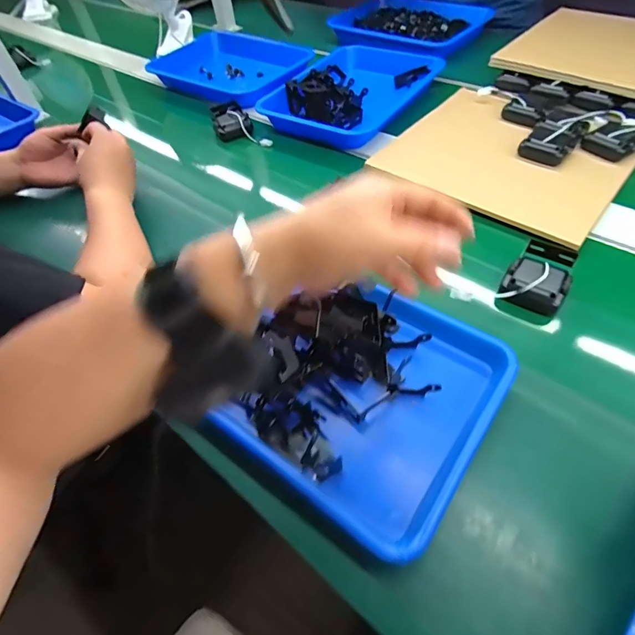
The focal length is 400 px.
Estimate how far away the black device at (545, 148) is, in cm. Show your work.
Edges: (520, 143), (578, 143)
Physical span: about 9.4 cm
Span in pixels = 578 - 520 = 58 px
Depth = focal length * physical span / span in pixels = 400 * 9.4 / 58 = 64.8 cm
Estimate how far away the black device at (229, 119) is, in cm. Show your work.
Edges: (213, 128), (251, 120)
Physical span: about 7.8 cm
Span in pixels = sqrt((251 - 213)^2 + (128 - 120)^2) = 39 px
Depth = focal length * physical span / span in pixels = 400 * 7.8 / 39 = 80.0 cm
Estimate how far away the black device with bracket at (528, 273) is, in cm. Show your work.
Edges: (552, 243), (524, 310)
Physical span: about 8.9 cm
Span in pixels = sqrt((552 - 524)^2 + (310 - 243)^2) = 73 px
Depth = focal length * physical span / span in pixels = 400 * 8.9 / 73 = 48.8 cm
